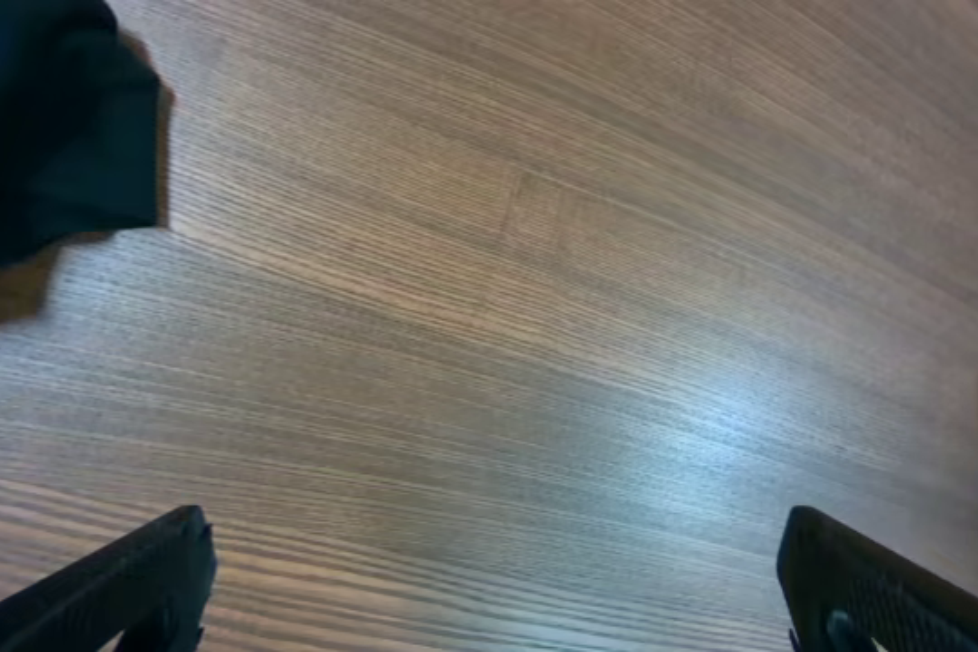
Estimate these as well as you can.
Input: relative position of the garment seen at (38,105) wrt fingertips in gripper coords
Output: left 17.2cm, then up 5.1cm, then forward 16.0cm
